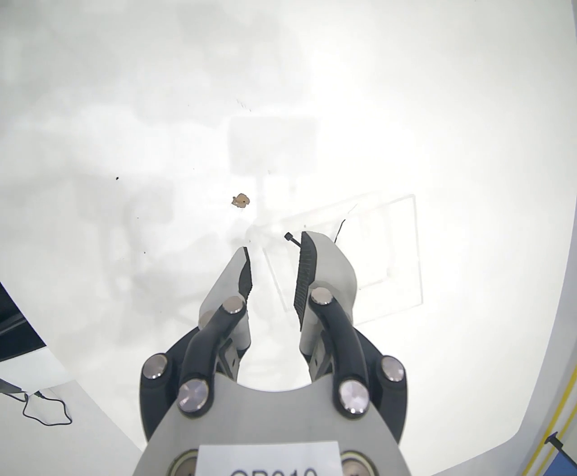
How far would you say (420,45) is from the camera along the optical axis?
0.507 ft

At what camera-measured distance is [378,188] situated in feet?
0.61

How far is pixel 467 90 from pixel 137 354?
384 mm

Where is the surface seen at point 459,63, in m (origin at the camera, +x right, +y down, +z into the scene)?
(0.148, -0.140, 0.160)

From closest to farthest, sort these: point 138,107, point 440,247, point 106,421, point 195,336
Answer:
point 195,336 < point 138,107 < point 440,247 < point 106,421

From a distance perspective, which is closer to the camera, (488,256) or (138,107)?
(138,107)

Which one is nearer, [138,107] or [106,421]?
[138,107]

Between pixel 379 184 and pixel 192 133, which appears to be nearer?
pixel 192 133

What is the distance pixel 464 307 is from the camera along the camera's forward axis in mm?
232

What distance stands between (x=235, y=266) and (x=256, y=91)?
12.9 cm

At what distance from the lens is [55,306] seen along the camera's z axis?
19.0 cm

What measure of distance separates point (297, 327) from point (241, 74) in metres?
0.22

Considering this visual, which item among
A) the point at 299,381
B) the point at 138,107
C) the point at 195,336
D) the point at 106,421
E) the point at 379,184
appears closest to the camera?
the point at 195,336

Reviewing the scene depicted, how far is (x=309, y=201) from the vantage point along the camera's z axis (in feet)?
0.60

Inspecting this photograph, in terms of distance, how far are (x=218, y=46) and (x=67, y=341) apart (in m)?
0.29

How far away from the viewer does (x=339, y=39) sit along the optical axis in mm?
150

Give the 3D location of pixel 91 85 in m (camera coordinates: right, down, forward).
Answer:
(-0.131, -0.106, 0.145)

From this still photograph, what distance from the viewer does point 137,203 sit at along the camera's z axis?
172 mm

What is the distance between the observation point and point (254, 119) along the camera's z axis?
0.16 metres

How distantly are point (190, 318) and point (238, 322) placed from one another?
15.1 centimetres

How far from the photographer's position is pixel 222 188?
17.5 centimetres

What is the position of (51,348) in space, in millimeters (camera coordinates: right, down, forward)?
(-221, 110, 202)

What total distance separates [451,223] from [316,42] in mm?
196
